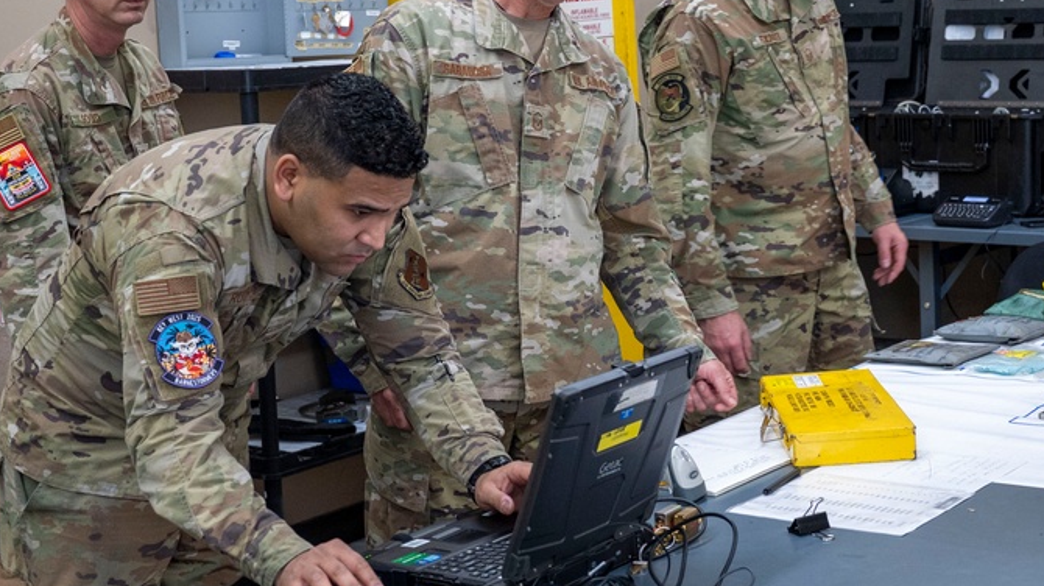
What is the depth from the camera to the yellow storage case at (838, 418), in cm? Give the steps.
Opposite edges: (781, 434), (913, 423)
Real span across the view ≈ 21.7 cm
Apparent span = √((913 − 781)² + (434 − 423)²) = 132 px
Focal length ≈ 1580 px
Distance = focal length × real span ÷ apparent span = 1580 × 21.7 ÷ 132 = 259.7 cm
